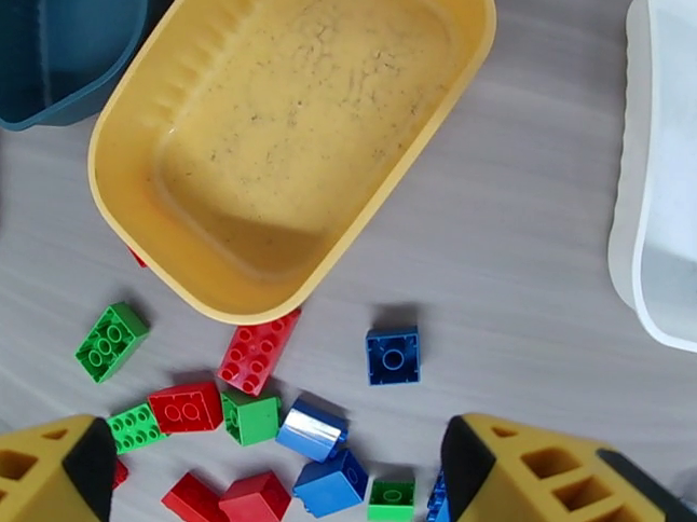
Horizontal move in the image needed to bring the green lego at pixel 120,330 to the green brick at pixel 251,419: right.
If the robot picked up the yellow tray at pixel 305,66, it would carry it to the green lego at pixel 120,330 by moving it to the left in the frame.
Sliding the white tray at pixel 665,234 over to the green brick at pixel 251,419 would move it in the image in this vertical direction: down.
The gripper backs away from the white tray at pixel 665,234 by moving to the left.
